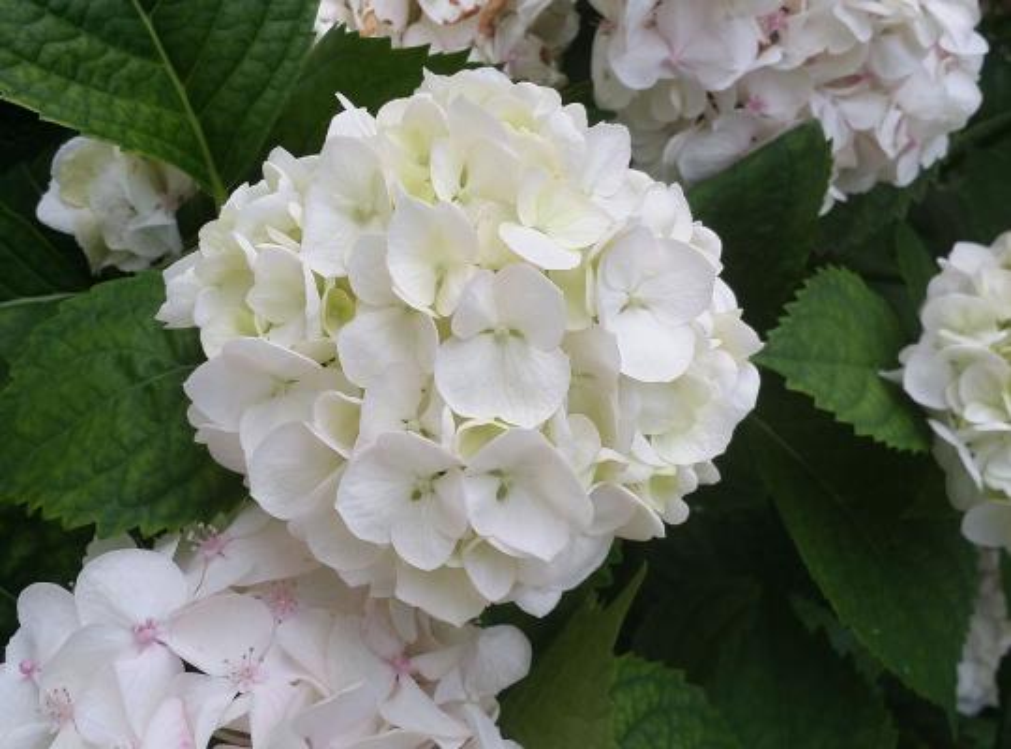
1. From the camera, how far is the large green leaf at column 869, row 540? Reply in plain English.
I'd say 23.6 in.
